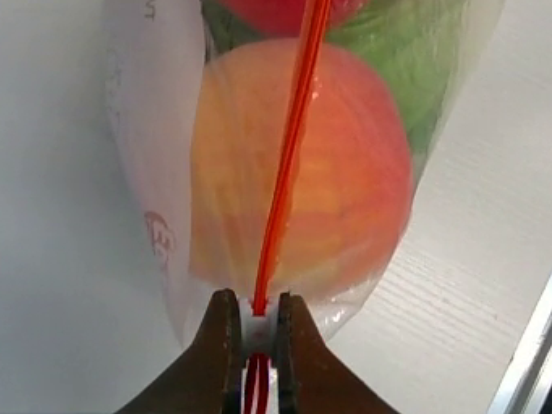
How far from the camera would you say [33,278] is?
0.319 m

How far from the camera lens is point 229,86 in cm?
16.4

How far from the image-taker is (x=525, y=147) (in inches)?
13.81

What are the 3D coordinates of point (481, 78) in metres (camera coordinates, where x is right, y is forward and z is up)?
(0.115, 0.353, 0.071)

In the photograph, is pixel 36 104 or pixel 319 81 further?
pixel 36 104

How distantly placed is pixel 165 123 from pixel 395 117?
63 mm

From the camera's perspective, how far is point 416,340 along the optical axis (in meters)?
0.331

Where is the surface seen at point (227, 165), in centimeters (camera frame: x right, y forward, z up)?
(-1.2, 16.1, 1.0)

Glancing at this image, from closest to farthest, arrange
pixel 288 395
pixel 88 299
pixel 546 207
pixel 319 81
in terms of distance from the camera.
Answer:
1. pixel 288 395
2. pixel 319 81
3. pixel 88 299
4. pixel 546 207

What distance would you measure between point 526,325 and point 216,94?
0.814 feet

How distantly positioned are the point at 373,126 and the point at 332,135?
0.014 m

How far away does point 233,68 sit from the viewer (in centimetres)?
16.6

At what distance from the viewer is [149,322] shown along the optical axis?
1.052 feet

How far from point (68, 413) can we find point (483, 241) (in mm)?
234

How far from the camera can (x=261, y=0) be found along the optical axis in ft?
0.558

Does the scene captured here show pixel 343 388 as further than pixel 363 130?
No

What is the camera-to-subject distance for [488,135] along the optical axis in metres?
0.350

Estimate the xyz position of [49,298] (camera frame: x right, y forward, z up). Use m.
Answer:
(-0.115, 0.318, -0.047)

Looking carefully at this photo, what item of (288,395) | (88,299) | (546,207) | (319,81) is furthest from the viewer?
(546,207)

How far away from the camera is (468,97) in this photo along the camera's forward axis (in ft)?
1.152

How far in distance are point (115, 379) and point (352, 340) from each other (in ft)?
0.402

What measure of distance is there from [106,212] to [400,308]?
16.2 cm

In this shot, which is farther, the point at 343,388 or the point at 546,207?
the point at 546,207
